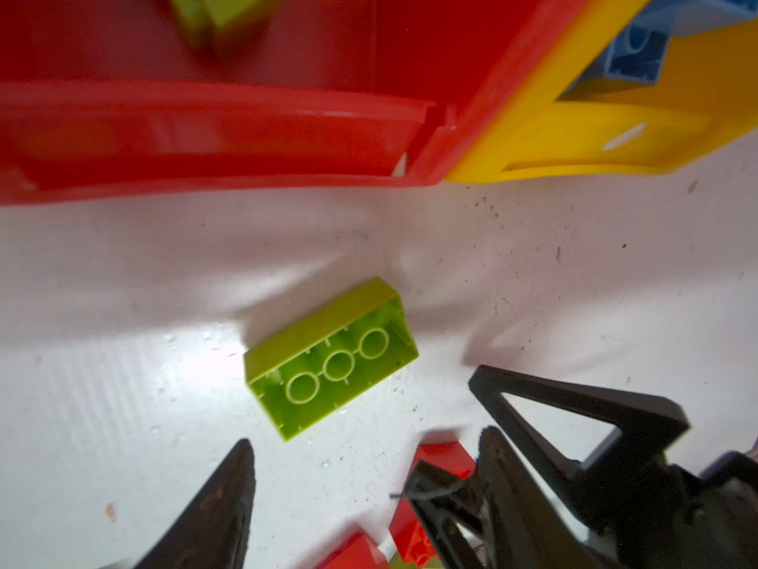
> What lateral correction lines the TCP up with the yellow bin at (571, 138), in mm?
Right: 75 millimetres
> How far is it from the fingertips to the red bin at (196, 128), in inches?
3.5 inches
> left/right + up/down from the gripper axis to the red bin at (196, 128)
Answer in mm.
Left: 29 millimetres, then up: 84 millimetres
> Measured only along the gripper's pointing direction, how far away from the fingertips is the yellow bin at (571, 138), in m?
0.047 metres
